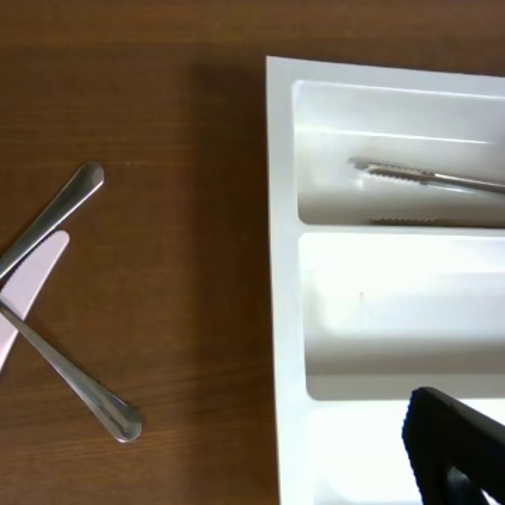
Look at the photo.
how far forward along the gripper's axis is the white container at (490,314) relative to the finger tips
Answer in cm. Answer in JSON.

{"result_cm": 20.3}

